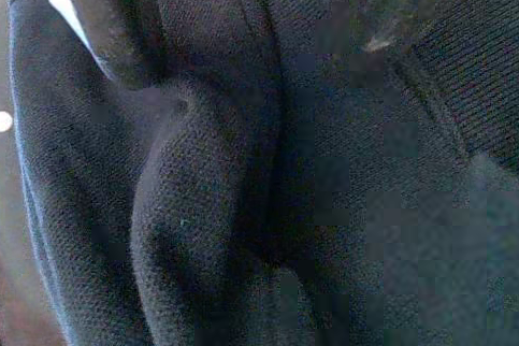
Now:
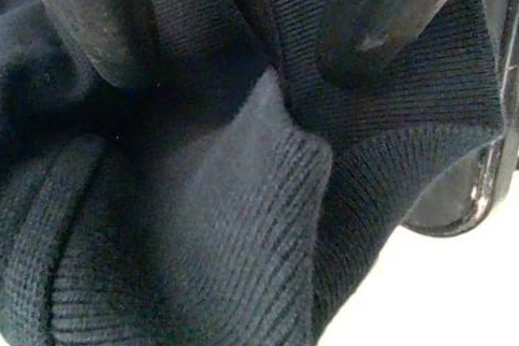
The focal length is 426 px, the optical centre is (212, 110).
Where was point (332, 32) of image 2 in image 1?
on the gripper
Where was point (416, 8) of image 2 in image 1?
on the gripper
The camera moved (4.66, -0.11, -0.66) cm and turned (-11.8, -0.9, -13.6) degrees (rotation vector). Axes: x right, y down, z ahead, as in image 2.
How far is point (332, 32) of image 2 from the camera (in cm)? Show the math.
Match in image 1: it moves with the camera, so can't triangulate
Depth by eye ~ 8.0 cm
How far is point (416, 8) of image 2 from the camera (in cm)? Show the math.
Match in image 1: it moves with the camera, so can't triangulate
Depth by eye ~ 6.5 cm
